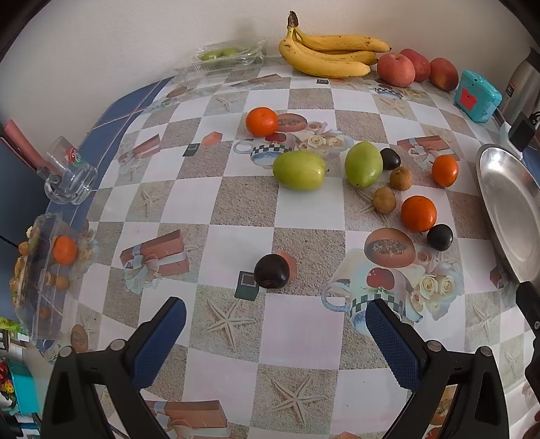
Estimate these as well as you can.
Query: Of the spot at (310, 160) and the spot at (223, 164), which lies nearer to the camera?
Result: spot at (310, 160)
Query: The spot at (305, 265): more than 7 centimeters from the lens or not?
Result: Yes
Query: Figure out whether the spot at (258, 325) or the spot at (388, 185) is nearer the camera.
Result: spot at (258, 325)
Query: Work out how far the spot at (375, 377) is from the camera's viewpoint. (Unit: centimeters) A rough figure will do.
Result: 12
